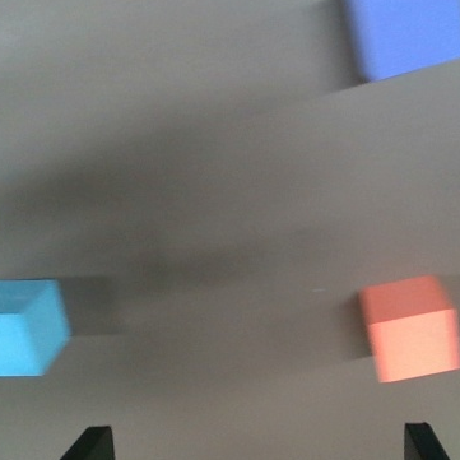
Judging by eye, the orange block located at 409,314 is 388 millimetres from the camera.
The estimated distance from the orange block located at 409,314 to the blue block located at 10,328 is 315 millimetres.
The estimated width of the orange block located at 409,314 is 68 millimetres.
